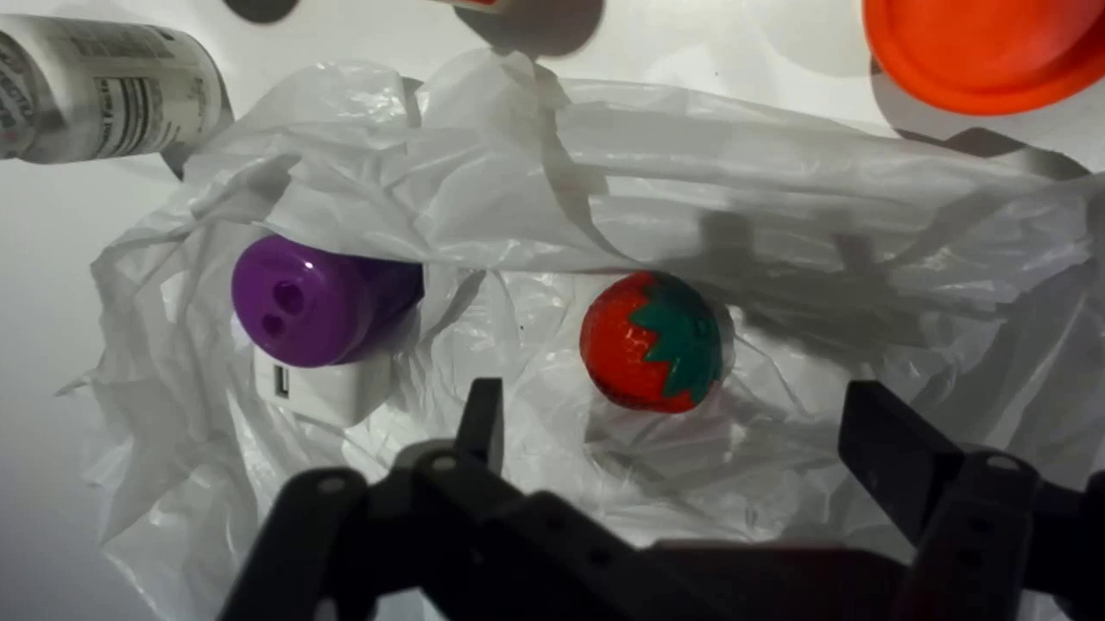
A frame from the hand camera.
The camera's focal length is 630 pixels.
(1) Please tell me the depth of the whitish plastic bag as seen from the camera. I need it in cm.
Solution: 16.6 centimeters.
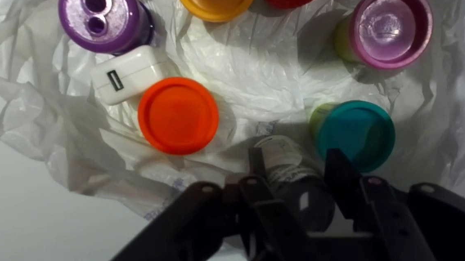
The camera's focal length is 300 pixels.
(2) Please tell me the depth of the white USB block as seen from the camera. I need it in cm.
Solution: 19.2 centimeters.
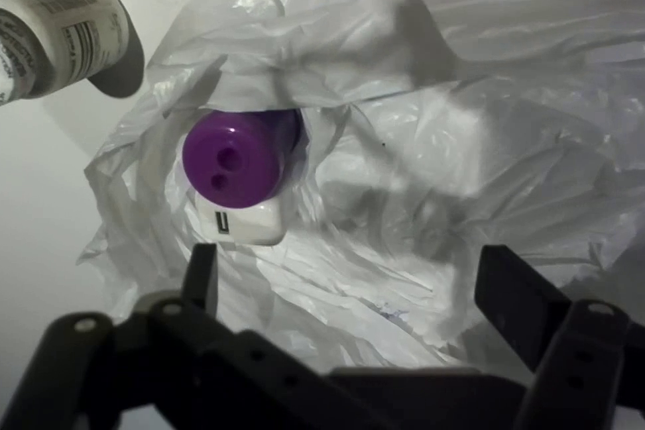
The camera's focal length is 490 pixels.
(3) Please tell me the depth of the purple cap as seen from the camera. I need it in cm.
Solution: 20.7 centimeters.
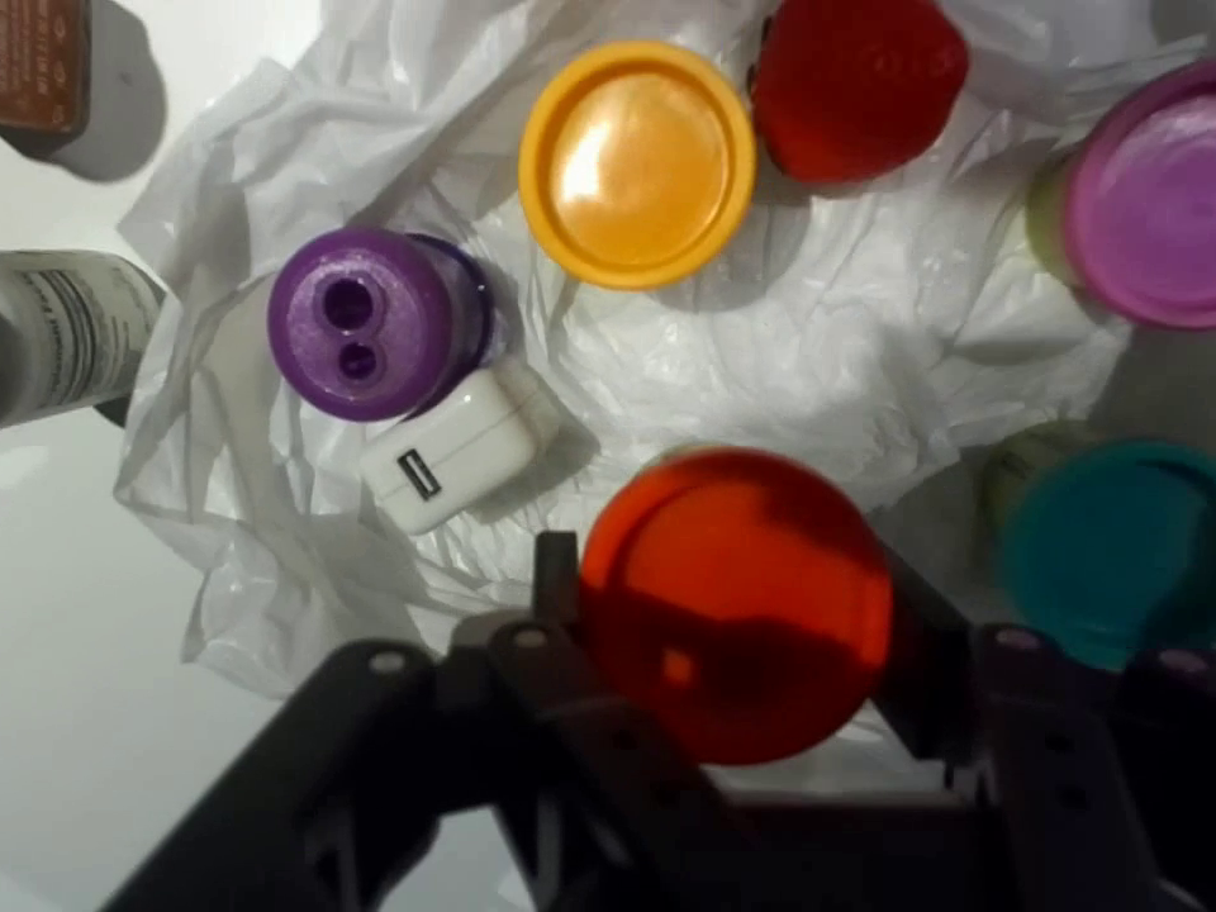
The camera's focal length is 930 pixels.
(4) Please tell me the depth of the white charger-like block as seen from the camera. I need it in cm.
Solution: 22.9 centimeters.
